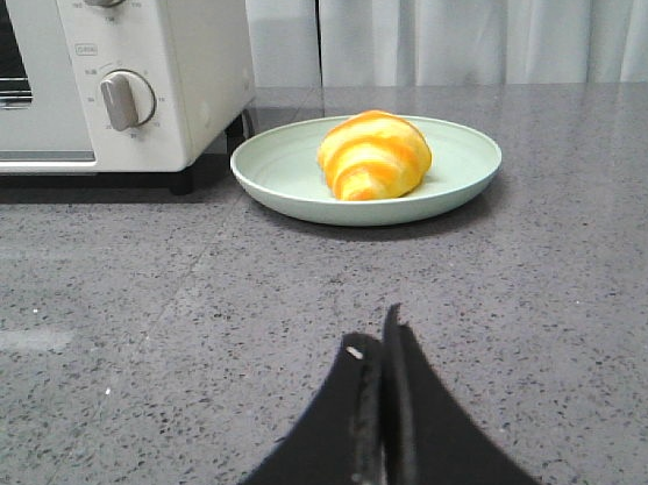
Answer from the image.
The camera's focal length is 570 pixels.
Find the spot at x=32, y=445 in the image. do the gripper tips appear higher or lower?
higher
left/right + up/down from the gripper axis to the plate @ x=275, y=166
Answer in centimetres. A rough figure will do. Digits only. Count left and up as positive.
8, -5
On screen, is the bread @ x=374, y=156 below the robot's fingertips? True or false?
false
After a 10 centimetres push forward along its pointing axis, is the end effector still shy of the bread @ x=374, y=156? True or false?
true
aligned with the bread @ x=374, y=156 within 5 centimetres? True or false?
true
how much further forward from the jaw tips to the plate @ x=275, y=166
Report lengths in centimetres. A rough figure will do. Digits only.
34
